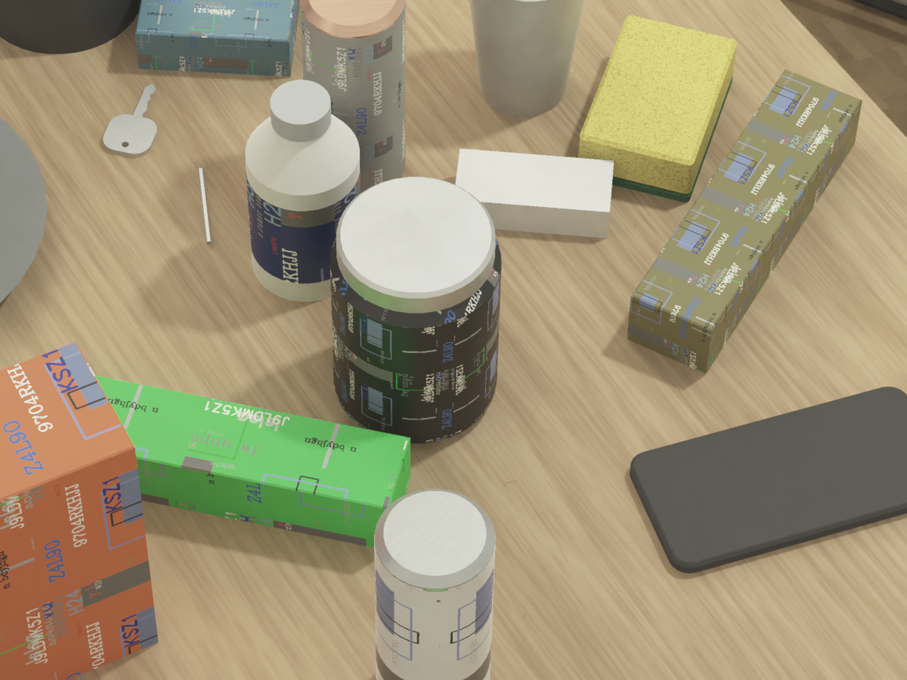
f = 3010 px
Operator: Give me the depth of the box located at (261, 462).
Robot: Roughly 1.45 m.
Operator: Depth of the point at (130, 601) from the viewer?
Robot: Its depth is about 1.39 m.
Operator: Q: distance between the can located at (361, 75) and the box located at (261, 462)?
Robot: Straight line: 0.21 m.
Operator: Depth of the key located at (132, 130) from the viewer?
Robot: Depth: 1.63 m.
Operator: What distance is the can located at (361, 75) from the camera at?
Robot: Around 1.52 m.
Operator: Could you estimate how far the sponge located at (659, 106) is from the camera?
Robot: 1.61 m or so.
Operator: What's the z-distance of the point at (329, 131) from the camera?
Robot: Depth: 1.50 m.
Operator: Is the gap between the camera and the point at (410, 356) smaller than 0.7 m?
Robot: no
